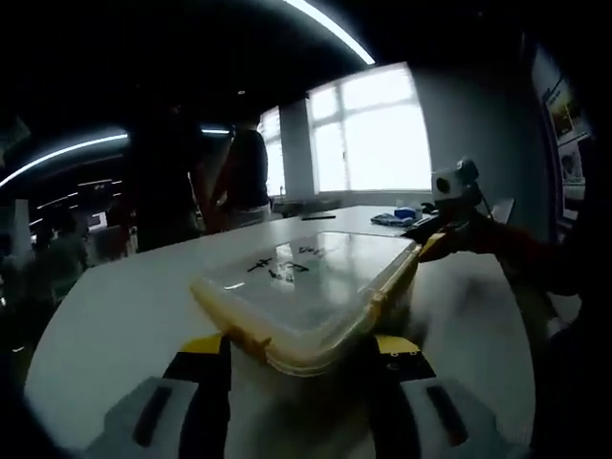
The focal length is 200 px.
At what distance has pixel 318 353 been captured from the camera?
0.077 meters

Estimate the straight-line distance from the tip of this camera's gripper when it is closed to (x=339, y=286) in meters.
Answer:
0.035

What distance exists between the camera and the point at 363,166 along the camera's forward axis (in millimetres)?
2465

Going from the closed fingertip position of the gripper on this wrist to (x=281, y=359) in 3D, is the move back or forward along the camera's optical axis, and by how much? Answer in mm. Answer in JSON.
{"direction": "back", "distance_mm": 42}

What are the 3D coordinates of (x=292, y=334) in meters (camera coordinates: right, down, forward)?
(-0.005, 0.045, 0.092)

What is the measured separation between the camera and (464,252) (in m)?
0.397

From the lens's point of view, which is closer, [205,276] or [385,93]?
[205,276]

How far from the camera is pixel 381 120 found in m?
2.094

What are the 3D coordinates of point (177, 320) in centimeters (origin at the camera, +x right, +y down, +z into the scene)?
(-18.9, 11.9, 24.5)

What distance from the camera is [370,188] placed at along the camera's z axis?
2493 mm

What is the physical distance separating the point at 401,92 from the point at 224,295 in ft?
9.183

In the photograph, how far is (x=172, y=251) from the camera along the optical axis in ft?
2.266

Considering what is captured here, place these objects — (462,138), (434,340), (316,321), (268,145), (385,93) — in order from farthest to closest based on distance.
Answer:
(268,145) > (385,93) > (462,138) > (434,340) > (316,321)

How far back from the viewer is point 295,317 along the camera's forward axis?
0.105 metres

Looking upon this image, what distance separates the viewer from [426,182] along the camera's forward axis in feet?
6.418

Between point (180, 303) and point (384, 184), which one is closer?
point (180, 303)

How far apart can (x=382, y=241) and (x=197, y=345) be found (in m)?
0.214

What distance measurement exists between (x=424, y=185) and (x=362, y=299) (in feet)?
7.962

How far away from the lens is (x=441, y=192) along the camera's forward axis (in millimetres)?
252

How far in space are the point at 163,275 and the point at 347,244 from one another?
1.538ft

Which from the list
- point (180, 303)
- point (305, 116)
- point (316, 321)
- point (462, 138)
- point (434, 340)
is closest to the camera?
point (316, 321)

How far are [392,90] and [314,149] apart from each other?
4.993 ft

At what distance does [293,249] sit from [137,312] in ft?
1.008

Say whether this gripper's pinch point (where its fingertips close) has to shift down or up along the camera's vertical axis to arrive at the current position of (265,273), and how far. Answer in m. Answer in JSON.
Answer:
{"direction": "up", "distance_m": 0.023}

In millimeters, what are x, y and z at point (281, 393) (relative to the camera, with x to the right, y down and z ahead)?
(-18, 129, 136)

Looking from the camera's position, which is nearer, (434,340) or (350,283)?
(350,283)

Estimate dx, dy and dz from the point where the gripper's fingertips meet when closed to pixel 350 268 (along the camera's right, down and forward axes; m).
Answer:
(0.041, -0.029, 0.035)
